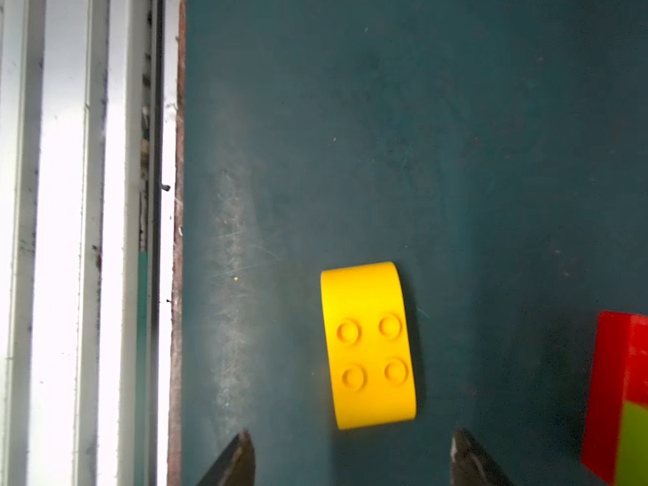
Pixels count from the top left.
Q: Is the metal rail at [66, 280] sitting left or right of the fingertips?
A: left
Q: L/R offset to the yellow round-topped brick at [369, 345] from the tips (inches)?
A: right 0.4
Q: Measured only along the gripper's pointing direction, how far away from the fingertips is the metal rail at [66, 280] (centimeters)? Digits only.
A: 7.0
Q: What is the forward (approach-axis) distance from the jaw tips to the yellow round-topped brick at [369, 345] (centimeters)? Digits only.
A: 4.3
